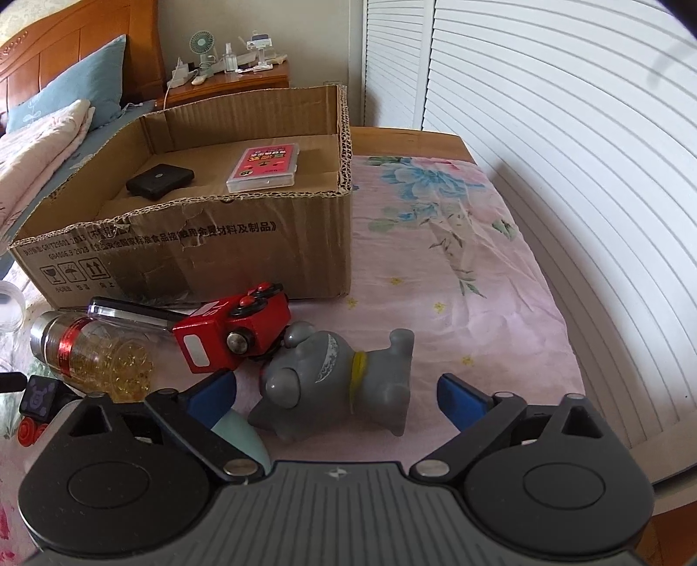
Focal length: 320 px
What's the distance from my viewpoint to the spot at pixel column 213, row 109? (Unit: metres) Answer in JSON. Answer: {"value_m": 0.307}
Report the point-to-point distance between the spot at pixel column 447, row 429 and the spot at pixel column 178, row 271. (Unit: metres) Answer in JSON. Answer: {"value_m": 0.169}
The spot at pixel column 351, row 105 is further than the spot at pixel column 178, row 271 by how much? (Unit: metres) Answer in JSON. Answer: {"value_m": 1.146}
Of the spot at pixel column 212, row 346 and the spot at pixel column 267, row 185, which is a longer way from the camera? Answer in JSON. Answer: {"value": "spot at pixel column 267, row 185"}
